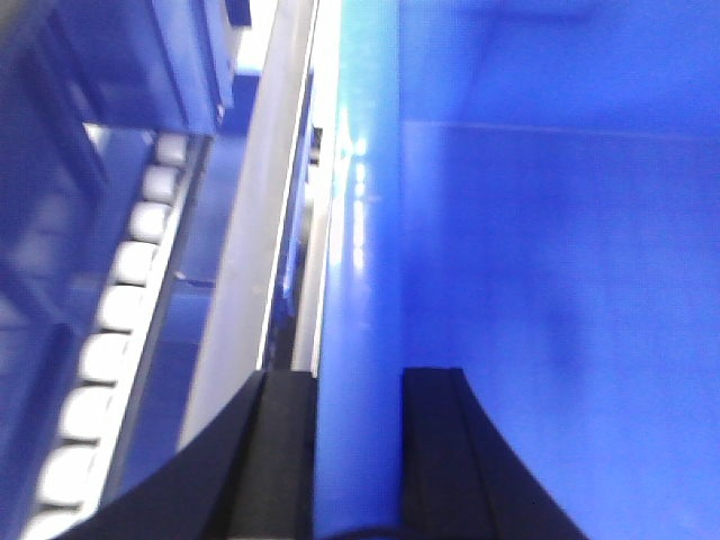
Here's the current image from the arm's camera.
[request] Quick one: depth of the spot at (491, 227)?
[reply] 294 mm
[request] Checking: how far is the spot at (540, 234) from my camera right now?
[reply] 294 mm
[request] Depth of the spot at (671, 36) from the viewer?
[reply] 247 mm
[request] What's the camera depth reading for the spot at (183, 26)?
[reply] 391 mm
